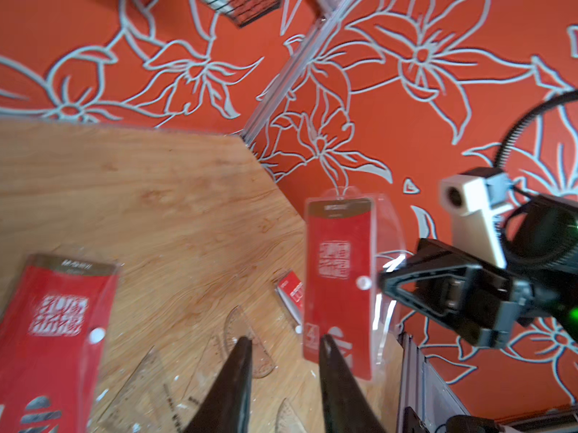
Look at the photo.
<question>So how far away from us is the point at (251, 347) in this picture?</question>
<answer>10.0cm</answer>
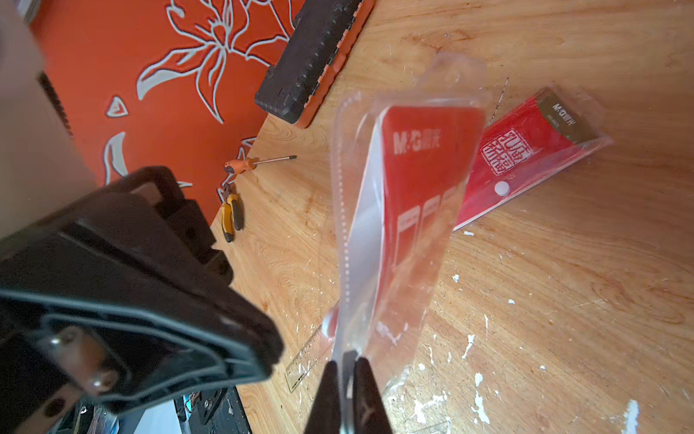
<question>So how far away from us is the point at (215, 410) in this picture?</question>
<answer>46.8cm</answer>
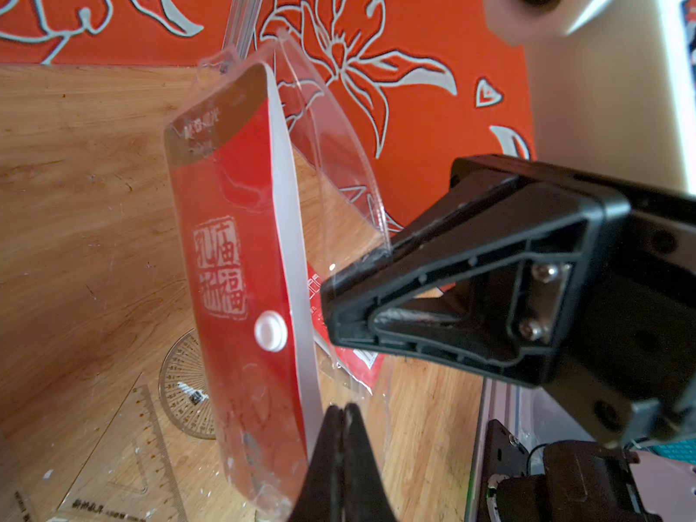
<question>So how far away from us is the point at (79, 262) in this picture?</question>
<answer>26.1cm</answer>
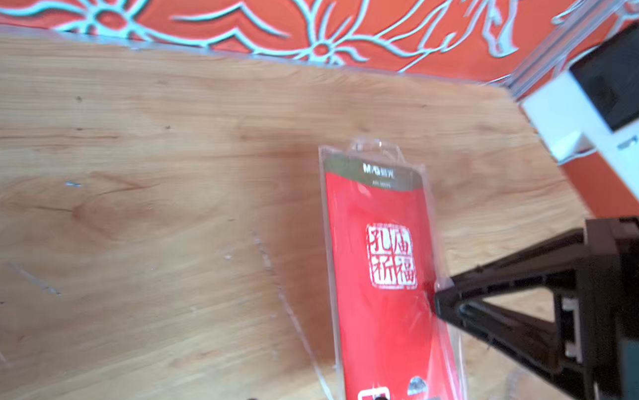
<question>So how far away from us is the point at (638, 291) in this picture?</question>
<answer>14.7cm</answer>
